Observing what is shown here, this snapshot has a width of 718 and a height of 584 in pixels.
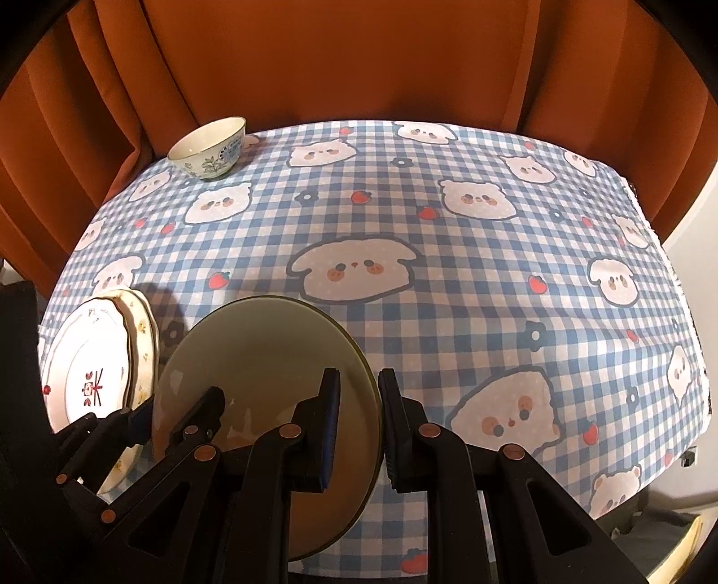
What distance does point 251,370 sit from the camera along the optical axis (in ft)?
0.438

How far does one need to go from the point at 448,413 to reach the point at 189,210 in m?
0.391

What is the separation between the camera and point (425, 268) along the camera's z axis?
253mm

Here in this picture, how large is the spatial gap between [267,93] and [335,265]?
36.6 cm

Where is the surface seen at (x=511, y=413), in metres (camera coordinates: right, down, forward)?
(0.123, 0.084, 0.184)

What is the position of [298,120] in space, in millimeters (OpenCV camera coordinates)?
(-106, -340, 408)

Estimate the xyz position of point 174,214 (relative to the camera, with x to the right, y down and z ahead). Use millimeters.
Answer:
(-260, -133, 316)

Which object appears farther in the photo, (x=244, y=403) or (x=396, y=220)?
(x=396, y=220)

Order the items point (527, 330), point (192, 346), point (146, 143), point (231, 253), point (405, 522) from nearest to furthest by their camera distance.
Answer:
1. point (192, 346)
2. point (405, 522)
3. point (527, 330)
4. point (231, 253)
5. point (146, 143)

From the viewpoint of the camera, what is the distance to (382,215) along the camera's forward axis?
0.289m

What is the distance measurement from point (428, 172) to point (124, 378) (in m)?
0.405

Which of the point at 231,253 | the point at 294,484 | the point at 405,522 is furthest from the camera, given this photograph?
the point at 231,253

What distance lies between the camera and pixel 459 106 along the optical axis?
365 millimetres

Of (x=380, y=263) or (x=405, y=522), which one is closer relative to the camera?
(x=405, y=522)

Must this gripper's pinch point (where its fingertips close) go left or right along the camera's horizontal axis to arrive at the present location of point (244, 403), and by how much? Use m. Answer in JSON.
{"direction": "left", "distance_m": 0.062}

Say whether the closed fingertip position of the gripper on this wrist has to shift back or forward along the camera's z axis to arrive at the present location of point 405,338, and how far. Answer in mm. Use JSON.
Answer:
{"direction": "forward", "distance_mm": 91}

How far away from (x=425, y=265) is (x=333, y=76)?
361 mm

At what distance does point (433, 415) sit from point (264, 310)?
0.464 ft

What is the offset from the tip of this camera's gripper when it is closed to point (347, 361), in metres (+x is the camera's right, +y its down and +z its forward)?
(-0.005, -0.015, -0.020)

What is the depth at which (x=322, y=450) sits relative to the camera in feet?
0.228

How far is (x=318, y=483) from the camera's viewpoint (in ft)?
0.199

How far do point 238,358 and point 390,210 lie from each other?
23.2 cm

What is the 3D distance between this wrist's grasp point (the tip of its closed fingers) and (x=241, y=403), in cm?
6.5

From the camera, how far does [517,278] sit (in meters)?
0.246

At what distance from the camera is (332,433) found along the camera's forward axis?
0.078m

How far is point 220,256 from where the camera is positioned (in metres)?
0.270
